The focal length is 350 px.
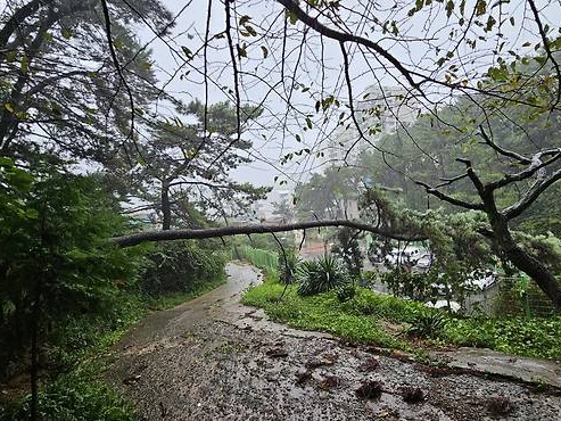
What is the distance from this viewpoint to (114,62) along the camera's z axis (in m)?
1.63

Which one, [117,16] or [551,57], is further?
[117,16]

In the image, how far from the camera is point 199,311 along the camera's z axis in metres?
9.92

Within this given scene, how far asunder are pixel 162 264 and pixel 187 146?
10.4 meters

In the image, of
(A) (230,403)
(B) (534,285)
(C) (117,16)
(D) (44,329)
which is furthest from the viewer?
(B) (534,285)

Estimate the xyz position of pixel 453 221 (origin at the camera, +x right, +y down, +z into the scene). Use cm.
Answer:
(323, 20, 622)

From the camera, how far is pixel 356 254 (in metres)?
10.4

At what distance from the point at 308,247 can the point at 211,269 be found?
17602mm

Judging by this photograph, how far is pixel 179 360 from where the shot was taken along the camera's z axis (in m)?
5.55

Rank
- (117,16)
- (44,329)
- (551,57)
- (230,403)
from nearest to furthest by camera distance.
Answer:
(551,57)
(44,329)
(230,403)
(117,16)

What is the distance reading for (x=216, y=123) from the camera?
36.3 ft

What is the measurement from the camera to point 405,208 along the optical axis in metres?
6.82

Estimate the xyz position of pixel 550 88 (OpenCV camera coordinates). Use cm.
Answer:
(154, -70, 186)

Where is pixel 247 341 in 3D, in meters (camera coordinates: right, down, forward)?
(-0.55, 2.27, 6.11)

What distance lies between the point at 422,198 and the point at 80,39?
69.5 ft

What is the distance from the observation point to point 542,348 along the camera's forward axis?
4.68 meters

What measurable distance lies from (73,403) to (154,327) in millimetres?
5209

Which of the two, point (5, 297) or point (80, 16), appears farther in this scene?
point (80, 16)

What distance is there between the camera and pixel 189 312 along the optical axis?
996 centimetres

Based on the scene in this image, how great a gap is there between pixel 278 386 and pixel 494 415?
2232 mm

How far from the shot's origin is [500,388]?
3452 mm

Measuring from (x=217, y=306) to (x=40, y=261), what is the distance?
8430 mm

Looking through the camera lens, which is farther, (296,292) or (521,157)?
(296,292)
